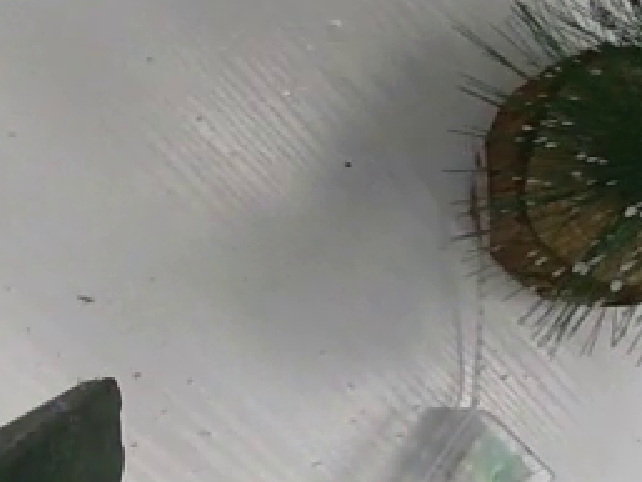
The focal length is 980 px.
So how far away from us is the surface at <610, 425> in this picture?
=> 30.7 centimeters
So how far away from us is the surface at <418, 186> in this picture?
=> 28.9 centimeters
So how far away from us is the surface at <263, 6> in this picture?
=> 27.6 centimeters
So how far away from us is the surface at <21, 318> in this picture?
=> 24.2 centimeters
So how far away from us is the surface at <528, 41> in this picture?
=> 31.1 centimeters
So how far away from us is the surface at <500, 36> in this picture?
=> 30.7 centimeters
